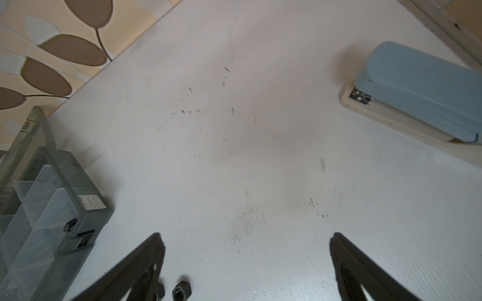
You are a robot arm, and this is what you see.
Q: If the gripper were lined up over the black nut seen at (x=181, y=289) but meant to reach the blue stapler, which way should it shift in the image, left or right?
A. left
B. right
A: B
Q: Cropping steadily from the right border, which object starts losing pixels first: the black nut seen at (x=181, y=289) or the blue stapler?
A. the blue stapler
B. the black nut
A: A
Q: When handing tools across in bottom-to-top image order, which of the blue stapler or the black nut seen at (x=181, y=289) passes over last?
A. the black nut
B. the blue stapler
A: B
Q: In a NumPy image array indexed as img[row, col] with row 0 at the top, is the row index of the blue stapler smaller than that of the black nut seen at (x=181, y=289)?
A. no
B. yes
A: B
